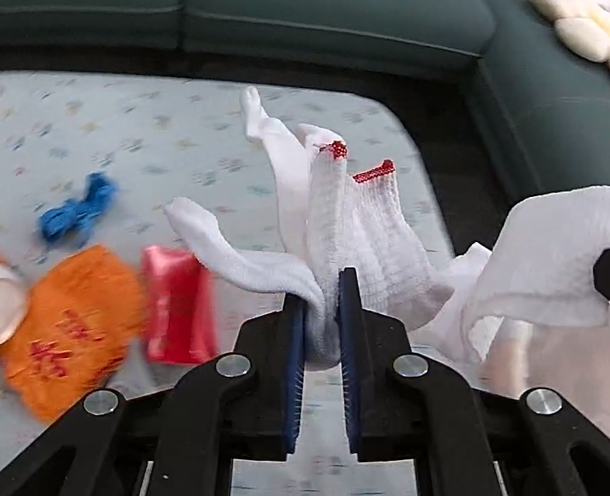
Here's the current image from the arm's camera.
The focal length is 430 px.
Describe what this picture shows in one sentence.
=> A black two-jaw gripper holds white knit fabric with red trim above a pale patterned surface scattered with orange, red and blue items, with a dark green couch behind.
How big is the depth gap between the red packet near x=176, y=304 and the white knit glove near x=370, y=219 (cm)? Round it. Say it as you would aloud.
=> sixteen centimetres
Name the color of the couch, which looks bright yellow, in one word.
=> Green
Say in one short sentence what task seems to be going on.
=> A gripper is picking up a white knit item with red edging.
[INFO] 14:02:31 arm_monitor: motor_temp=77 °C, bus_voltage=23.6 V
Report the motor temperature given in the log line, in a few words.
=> 77 °C
